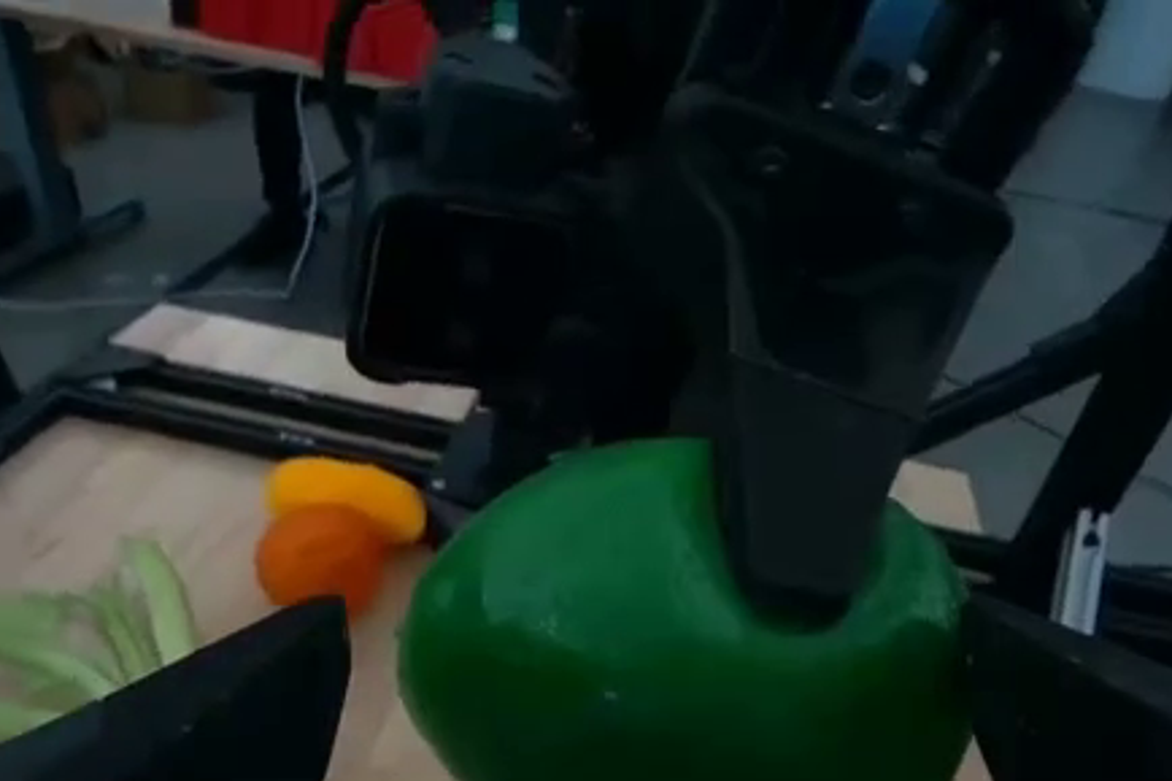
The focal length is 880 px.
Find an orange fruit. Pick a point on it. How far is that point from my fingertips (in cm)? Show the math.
Where the fingertips would meet: pixel (670, 647), depth ≈ 11.0 cm
Orange fruit: pixel (322, 544), depth ≈ 52.0 cm
Ahead = object depth − fingertip depth = 52.0 − 11.0 = 41.0 cm
Right of the fingertips ≈ -16.9 cm
Down from the fingertips ≈ 1.1 cm
Total distance = √(ahead² + right² + down²) = √(41.0² + (-16.9)² + 1.1²) = 44.4 cm
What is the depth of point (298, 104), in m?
2.391
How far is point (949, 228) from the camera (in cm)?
14.3
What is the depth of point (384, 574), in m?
0.569
